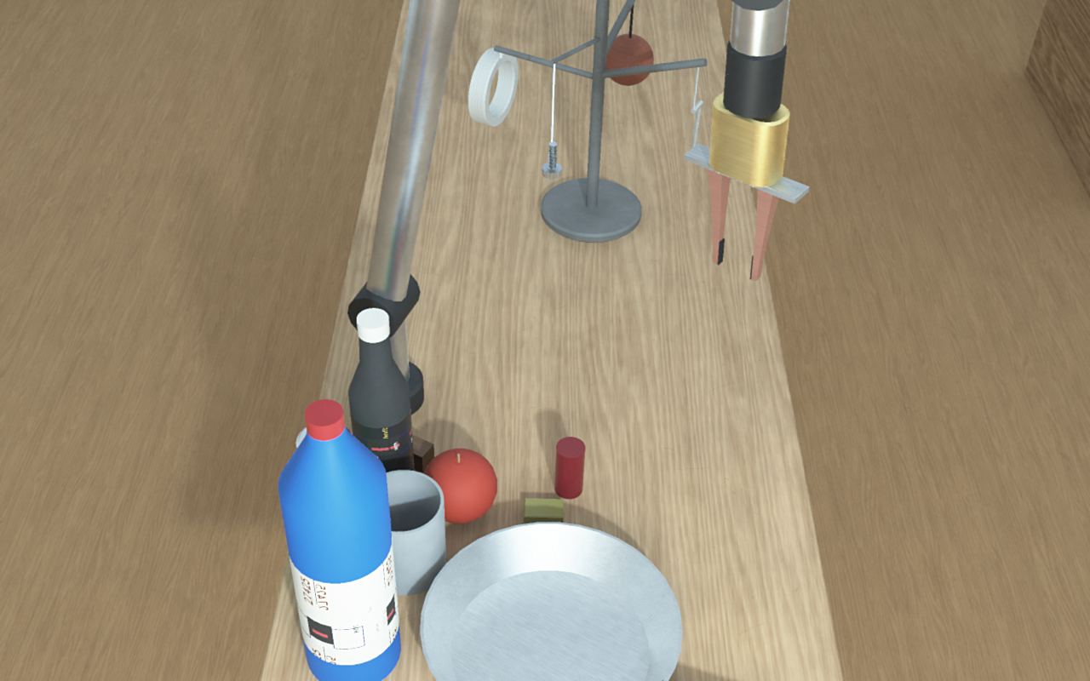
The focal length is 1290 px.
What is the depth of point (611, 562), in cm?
125.8
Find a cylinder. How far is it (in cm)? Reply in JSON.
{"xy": [570, 467], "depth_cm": 132.0}
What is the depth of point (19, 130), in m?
2.994
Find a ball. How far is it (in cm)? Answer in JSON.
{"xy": [628, 57], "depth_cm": 165.1}
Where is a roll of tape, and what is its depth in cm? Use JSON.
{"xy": [484, 85], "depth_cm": 164.1}
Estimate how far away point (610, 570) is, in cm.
126.0
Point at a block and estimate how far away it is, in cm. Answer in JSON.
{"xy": [543, 510], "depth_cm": 132.2}
